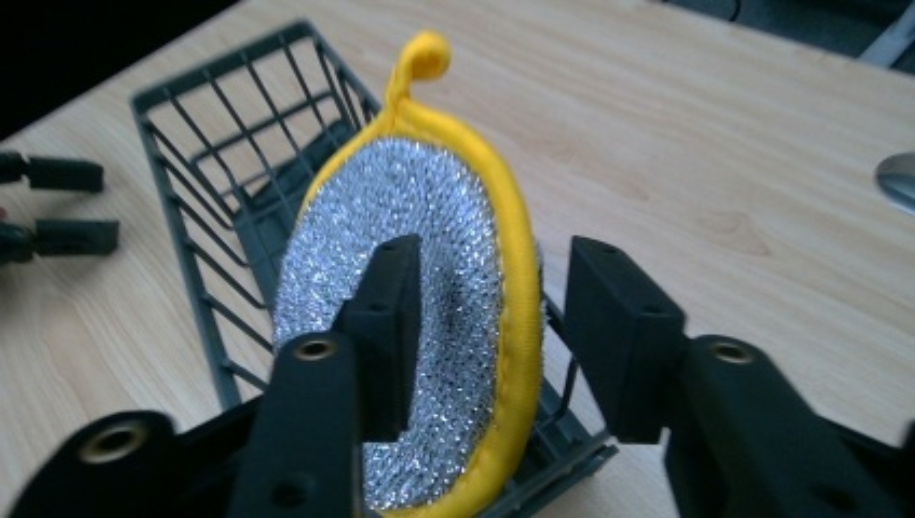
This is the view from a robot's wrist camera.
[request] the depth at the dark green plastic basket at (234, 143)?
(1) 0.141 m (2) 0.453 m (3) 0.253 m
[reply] 3
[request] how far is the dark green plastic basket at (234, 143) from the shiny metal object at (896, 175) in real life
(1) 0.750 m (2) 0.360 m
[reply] 2
